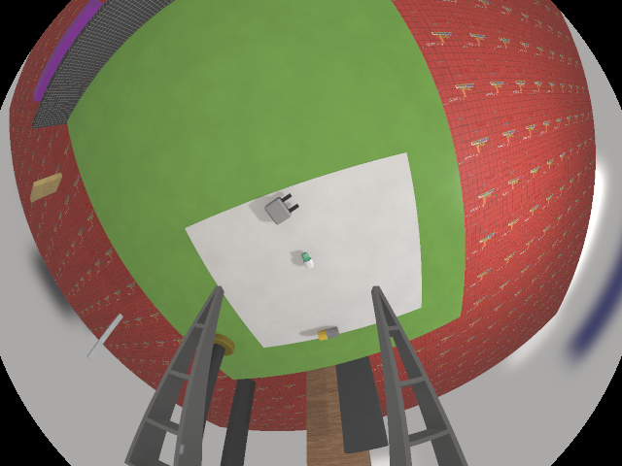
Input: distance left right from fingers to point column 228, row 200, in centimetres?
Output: left: 13.8 centimetres
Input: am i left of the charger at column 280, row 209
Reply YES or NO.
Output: NO
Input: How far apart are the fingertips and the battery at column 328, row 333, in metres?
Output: 0.414 metres
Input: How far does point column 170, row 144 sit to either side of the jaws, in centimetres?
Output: left: 25.4 centimetres
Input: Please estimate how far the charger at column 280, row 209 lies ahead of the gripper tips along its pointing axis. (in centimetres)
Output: 22.0 centimetres
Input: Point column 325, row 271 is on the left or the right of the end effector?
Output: right
